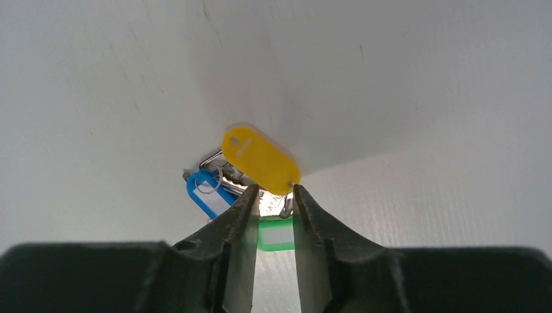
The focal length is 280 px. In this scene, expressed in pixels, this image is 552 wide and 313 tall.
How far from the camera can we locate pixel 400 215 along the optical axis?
0.537ft

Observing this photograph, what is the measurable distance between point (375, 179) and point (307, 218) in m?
0.08

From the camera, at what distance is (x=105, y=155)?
0.17 meters

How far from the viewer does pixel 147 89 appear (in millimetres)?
154

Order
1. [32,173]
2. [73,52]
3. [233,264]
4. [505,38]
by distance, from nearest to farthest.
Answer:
[233,264]
[505,38]
[73,52]
[32,173]

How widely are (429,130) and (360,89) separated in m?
0.04

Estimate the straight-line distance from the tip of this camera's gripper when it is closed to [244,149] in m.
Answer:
0.03

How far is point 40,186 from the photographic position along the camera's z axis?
182mm

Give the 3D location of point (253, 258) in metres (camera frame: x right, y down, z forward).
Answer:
(-0.012, 0.047, 0.129)

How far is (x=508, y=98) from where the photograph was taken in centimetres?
13.8

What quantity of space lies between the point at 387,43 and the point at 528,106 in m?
0.08

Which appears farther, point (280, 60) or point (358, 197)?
point (358, 197)

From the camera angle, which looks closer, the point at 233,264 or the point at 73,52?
the point at 233,264

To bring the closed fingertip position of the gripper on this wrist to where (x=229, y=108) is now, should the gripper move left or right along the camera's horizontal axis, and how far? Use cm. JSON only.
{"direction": "left", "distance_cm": 2.5}

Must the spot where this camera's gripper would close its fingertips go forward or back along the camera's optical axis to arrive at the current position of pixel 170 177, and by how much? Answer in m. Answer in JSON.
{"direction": "forward", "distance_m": 0.021}

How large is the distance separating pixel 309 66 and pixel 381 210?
92mm

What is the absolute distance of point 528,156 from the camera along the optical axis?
0.15 m

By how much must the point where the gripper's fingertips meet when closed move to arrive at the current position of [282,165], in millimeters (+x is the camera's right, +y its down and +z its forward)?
(4, -12, 7)

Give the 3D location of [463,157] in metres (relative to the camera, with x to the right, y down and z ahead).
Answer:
(0.100, 0.000, 0.149)

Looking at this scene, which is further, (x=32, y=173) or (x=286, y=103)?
(x=32, y=173)

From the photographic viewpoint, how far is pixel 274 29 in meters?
0.14

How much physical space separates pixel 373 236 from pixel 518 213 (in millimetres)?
80

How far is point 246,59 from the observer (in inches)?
5.66

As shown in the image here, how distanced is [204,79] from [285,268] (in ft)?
0.42

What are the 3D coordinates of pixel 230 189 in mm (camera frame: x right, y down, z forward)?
(-29, 19, 165)

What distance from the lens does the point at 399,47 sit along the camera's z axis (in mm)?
135

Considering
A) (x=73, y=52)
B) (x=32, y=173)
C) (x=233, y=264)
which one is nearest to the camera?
(x=233, y=264)
